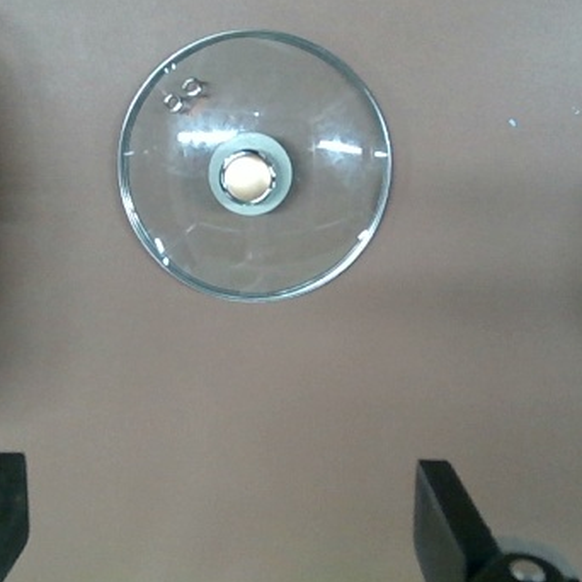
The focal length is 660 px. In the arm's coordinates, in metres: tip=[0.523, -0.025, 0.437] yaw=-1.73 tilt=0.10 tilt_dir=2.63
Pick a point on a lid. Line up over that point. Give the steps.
Lid: pixel (256, 145)
Spot straight below the gripper: (269, 224)
Error right in the picture ≈ -0.009 m
Error up in the picture ≈ 0.073 m
Picture right, in the arm's axes = (cos(yaw), sin(yaw)) = (cos(-1.73), sin(-1.73)) = (-0.159, -0.987)
Picture up, in the arm's axes = (-sin(yaw), cos(yaw)) = (0.987, -0.159)
Move = error right × picture right + error up × picture up = -0.009 × (-0.159, -0.987) + 0.073 × (0.987, -0.159) = (0.073, -0.003) m
New position = tip + move = (0.523, -0.025) + (0.073, -0.003) = (0.596, -0.028) m
Length of the move = √(0.073² + (-0.003)²) = 0.073 m
Lined up before the move (within 0.02 m)? 0.073 ≥ 0.02, so no
